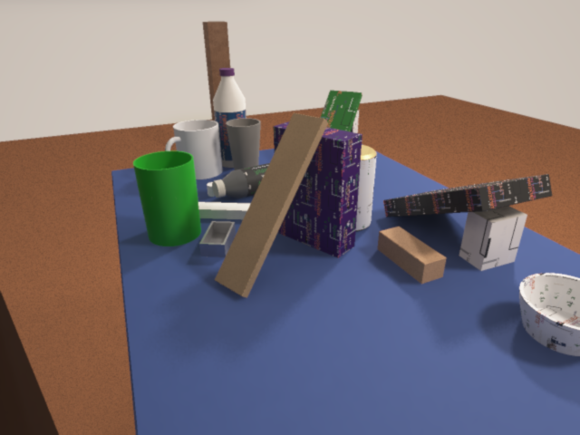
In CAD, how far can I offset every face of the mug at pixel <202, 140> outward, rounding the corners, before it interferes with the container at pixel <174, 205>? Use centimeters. 17.3
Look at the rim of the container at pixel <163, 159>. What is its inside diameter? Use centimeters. 7.8
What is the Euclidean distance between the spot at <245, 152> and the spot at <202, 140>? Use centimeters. 8.6
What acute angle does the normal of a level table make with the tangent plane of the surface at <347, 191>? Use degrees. 0
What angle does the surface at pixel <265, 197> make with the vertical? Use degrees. 41
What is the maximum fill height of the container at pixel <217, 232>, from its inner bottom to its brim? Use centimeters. 1.8
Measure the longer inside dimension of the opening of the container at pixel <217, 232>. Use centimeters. 6.2
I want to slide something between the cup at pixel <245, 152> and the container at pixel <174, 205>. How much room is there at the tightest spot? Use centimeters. 19.5
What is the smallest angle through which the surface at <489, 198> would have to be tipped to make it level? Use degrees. 63
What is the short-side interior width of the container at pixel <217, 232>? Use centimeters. 2.9
